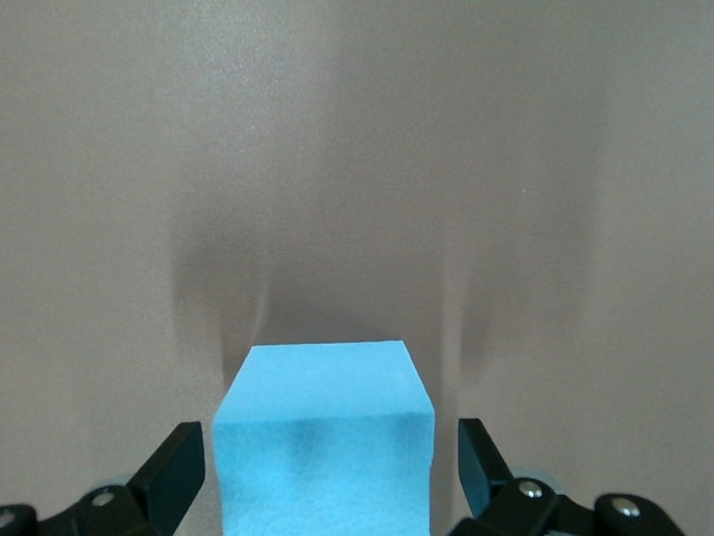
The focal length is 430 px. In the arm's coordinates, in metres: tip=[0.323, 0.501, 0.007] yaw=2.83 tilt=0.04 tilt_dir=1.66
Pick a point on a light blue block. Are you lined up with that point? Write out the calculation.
Light blue block: pixel (324, 427)
Spot straight below the gripper: (331, 427)
Gap right in the picture ≈ 0.000 m
Gap up in the picture ≈ 0.025 m
Picture right, in the arm's axes = (cos(yaw), sin(yaw)) = (cos(2.83), sin(2.83)) = (-0.952, 0.307)
Picture up, in the arm's axes = (-sin(yaw), cos(yaw)) = (-0.307, -0.952)
Move = gap right × picture right + gap up × picture up = 0.000 × (-0.952, 0.307) + 0.025 × (-0.307, -0.952) = (-0.008, -0.024) m
Goal = tip + move = (0.323, 0.501) + (-0.008, -0.024) = (0.315, 0.477) m
Length of the move = √((-0.008)² + (-0.024)²) = 0.025 m
Lined up (within 0.02 m)? 0.025 ≥ 0.02, so no
